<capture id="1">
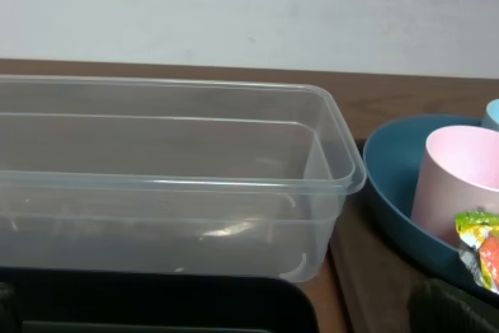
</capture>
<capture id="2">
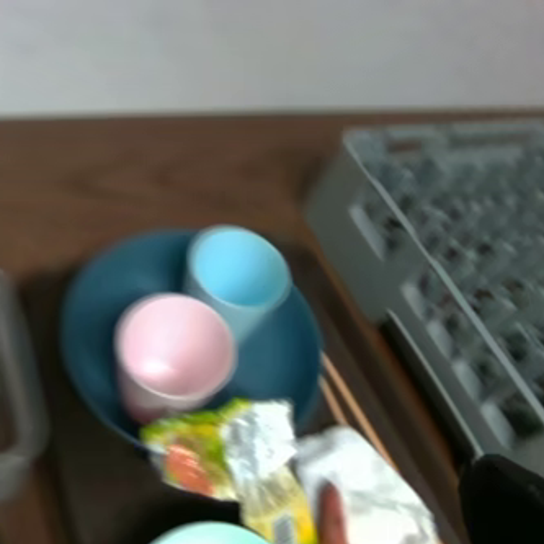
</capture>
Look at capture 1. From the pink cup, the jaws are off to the left as seen in the photo.
